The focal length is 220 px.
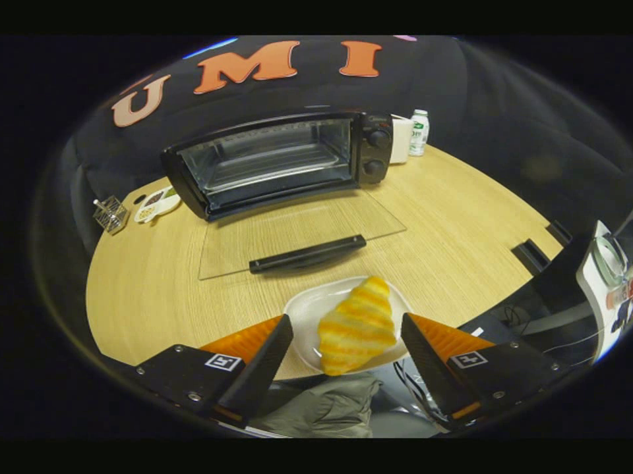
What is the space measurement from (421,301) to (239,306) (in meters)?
0.251

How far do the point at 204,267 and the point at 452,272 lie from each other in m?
0.399

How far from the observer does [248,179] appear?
14.66 inches

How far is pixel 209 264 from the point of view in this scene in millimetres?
333

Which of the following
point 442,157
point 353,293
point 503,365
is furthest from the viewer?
point 442,157

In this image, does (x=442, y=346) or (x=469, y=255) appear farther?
(x=469, y=255)

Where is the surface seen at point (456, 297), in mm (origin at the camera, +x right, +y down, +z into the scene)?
(193, 97, 244)

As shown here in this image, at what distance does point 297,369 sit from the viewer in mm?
212

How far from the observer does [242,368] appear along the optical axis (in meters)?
0.076

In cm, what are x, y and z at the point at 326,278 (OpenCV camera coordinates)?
(1.2, 6.5, 29.4)

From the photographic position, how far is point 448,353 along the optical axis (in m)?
0.074

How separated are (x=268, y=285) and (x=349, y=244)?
0.435ft

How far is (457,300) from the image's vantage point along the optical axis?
0.240 m

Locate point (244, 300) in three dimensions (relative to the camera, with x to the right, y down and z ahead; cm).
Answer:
(-10.5, 10.1, 28.3)

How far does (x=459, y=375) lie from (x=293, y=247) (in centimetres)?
30.5

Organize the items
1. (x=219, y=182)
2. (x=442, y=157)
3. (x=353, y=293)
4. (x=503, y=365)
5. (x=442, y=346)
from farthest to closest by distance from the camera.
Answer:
(x=442, y=157)
(x=219, y=182)
(x=353, y=293)
(x=442, y=346)
(x=503, y=365)

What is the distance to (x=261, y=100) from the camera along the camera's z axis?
0.627 metres

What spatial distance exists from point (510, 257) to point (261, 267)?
42.1 cm

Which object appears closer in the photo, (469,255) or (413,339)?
(413,339)

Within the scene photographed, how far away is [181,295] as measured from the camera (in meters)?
0.296

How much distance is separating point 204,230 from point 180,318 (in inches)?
7.84

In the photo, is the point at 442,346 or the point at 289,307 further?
the point at 289,307

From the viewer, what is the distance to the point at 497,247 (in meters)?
0.295
